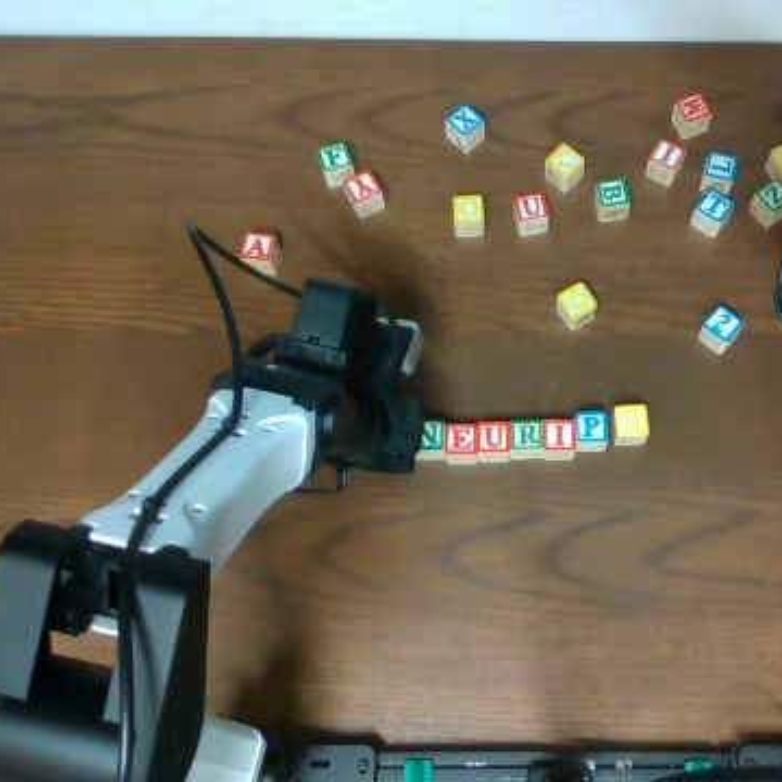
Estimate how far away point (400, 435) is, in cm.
80.3
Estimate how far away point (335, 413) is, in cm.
64.4
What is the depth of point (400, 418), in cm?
80.6
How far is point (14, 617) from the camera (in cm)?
43.9
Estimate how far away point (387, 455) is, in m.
0.804
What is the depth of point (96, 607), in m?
0.476
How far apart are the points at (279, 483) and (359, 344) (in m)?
0.161
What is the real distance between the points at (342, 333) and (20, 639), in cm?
31.6
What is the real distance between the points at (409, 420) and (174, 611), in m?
0.382
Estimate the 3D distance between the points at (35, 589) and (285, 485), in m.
0.184
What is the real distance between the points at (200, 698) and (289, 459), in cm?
16.1
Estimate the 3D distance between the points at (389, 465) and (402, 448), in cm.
1.8
